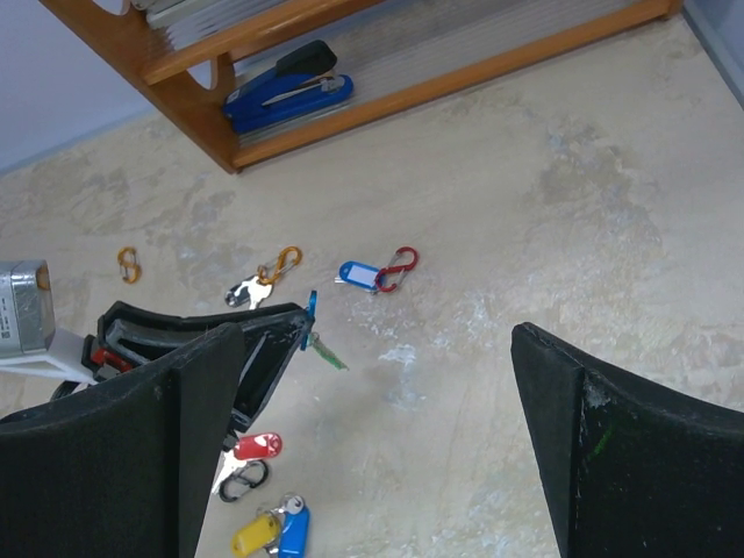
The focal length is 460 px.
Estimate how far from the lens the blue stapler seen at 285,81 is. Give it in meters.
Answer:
About 0.501 meters from the camera.
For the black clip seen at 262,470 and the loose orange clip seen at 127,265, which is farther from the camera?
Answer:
I'd go with the loose orange clip.
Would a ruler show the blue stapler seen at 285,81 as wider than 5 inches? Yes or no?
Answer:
No.
